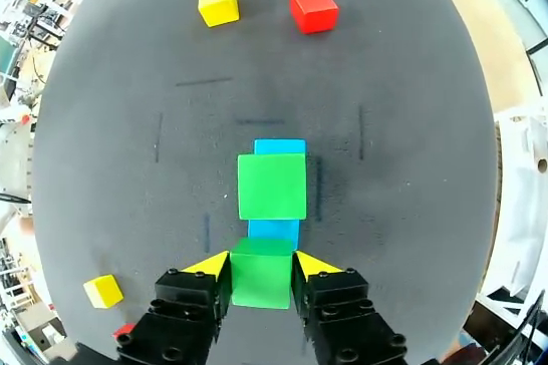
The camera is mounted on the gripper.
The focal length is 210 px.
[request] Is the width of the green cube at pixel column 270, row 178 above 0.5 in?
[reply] yes
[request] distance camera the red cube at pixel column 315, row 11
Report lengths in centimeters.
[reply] Approximately 12.1 cm.
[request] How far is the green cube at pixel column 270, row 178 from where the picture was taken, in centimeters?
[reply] That's 9.2 cm.
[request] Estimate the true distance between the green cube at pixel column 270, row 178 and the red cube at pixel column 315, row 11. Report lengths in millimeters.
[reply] I get 133 mm.
